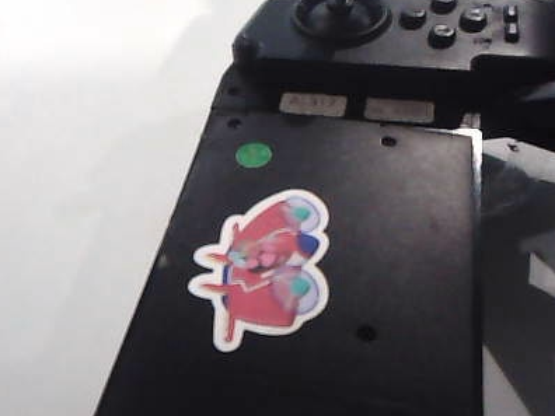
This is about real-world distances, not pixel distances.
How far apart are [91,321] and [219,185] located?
5.2 cm

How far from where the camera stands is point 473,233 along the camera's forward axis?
0.168 m

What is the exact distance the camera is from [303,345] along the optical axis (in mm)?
142

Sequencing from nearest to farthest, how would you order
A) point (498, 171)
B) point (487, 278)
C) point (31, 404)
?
point (31, 404) < point (487, 278) < point (498, 171)

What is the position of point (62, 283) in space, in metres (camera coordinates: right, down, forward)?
(-0.062, 0.022, 0.181)

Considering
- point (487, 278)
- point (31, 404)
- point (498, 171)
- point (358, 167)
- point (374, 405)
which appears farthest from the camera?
point (498, 171)

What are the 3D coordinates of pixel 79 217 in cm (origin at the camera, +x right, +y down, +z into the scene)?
(-6.2, 0.3, 19.8)

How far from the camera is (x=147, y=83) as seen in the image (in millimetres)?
244

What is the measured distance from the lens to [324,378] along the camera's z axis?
0.136 metres

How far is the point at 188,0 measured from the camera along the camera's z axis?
283 millimetres

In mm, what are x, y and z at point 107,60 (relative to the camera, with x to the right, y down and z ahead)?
(-66, -57, 249)

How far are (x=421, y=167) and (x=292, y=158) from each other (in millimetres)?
36

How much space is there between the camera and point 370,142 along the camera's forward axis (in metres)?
0.188

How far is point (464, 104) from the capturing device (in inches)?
7.72

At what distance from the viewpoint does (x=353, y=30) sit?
0.662ft

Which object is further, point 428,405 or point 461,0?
point 461,0

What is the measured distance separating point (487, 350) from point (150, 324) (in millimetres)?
100

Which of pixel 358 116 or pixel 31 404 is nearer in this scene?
pixel 31 404

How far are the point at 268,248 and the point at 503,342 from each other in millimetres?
78

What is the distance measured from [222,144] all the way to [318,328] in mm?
67

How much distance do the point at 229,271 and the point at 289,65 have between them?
7.5cm

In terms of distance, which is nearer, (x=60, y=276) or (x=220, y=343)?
(x=220, y=343)

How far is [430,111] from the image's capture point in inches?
7.66
